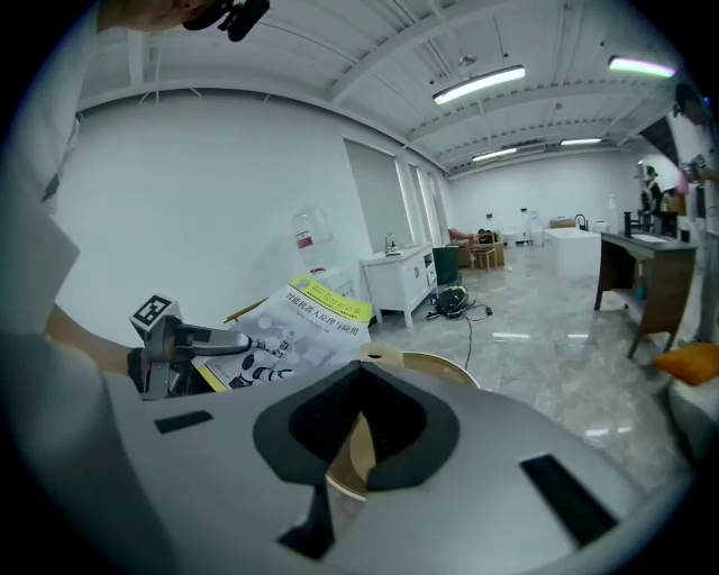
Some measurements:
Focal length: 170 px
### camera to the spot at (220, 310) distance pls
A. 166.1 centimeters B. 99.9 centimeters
B.

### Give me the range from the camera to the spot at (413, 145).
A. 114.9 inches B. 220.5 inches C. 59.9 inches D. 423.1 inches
A.

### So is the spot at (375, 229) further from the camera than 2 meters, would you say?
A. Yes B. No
A.

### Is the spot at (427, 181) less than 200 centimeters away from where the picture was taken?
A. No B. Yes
A.

